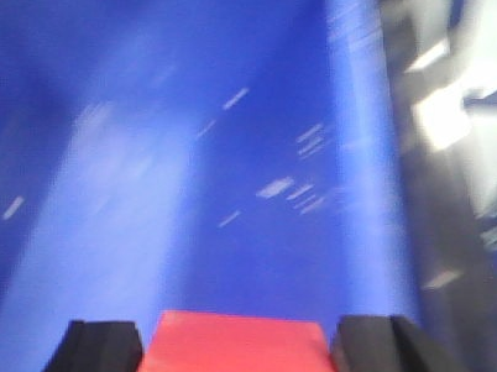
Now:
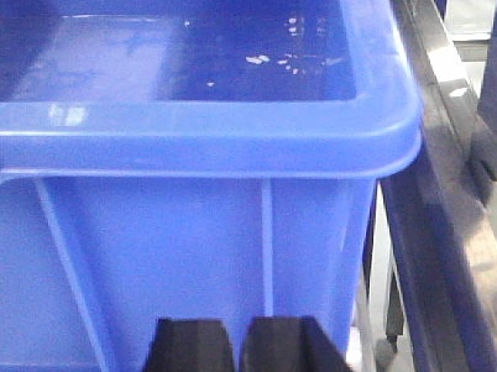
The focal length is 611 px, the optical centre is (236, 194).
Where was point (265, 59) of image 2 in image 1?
[282, 187]
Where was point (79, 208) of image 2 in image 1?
out of view
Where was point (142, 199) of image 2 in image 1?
out of view
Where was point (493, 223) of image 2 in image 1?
out of view
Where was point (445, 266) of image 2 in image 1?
out of view
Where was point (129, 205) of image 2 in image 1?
out of view
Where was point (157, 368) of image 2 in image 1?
on the gripper
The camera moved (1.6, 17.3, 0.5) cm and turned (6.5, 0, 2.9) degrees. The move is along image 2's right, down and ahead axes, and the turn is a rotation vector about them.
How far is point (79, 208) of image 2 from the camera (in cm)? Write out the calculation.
Same point in image 1: out of view, so can't triangulate
Depth by eye: about 19.0 cm
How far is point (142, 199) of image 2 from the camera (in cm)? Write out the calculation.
Same point in image 1: out of view, so can't triangulate
Depth by eye: about 18.7 cm
